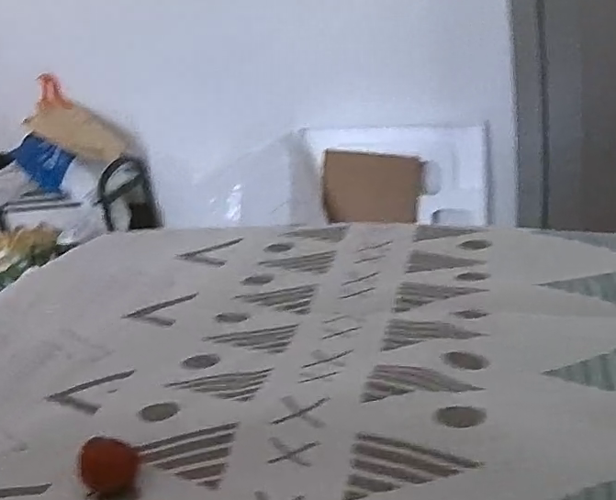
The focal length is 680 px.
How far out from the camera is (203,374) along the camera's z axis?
30.6 centimetres

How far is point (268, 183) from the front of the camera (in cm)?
158.8

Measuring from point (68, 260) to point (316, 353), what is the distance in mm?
265

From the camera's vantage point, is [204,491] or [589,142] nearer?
[204,491]

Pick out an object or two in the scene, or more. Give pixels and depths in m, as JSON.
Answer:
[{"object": "small red fruit", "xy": [108, 466], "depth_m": 0.236}]

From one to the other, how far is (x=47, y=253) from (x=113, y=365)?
1.51m

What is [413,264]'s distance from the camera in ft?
1.31

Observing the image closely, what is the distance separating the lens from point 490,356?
0.29 metres

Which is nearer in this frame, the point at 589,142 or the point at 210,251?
the point at 210,251

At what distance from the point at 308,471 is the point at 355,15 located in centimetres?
146.8

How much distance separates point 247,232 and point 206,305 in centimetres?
11.4

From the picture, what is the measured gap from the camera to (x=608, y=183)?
1491 millimetres

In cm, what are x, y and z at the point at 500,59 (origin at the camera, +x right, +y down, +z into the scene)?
(43.4, -44.7, 148.7)

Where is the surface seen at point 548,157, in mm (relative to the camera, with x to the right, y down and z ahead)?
(553, -229, 1522)

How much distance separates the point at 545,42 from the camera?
1.43 m

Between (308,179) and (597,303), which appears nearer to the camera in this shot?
(597,303)

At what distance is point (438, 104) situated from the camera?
62.07 inches

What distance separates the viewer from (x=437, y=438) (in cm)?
24.1
